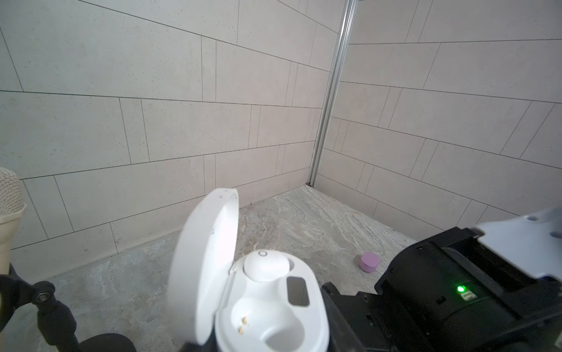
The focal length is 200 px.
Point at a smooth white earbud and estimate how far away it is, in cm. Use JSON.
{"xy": [266, 264], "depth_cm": 8.5}
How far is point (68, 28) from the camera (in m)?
0.32
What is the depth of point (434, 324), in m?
0.13
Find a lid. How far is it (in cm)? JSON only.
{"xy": [203, 254], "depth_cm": 6.7}
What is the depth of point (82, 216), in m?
0.42
